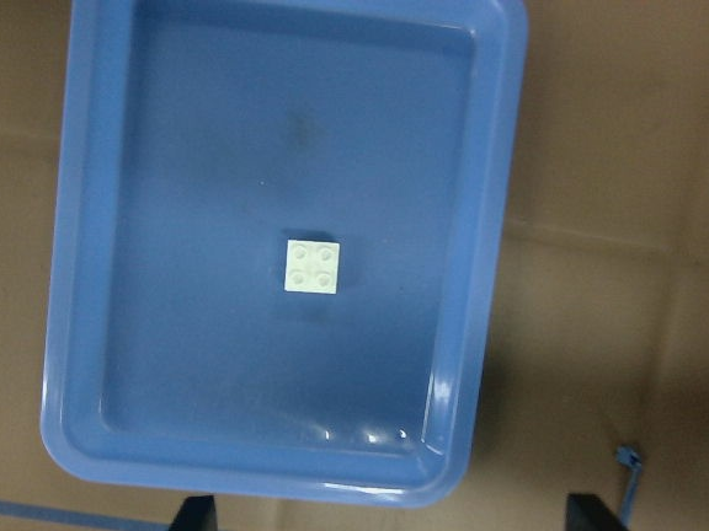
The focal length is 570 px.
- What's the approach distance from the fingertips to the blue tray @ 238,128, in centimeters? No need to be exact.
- approx. 23 centimeters
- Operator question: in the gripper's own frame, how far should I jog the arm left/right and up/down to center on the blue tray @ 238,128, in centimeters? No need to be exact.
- 9 centimeters to the left, 15 centimeters up
